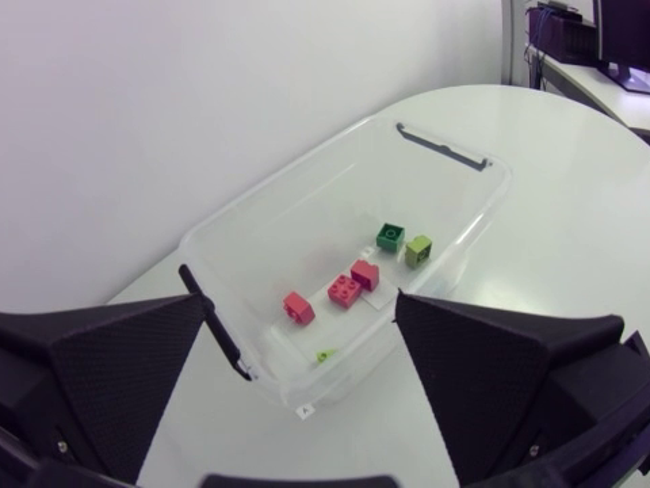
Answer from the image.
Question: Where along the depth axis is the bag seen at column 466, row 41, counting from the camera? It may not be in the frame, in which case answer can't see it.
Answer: can't see it

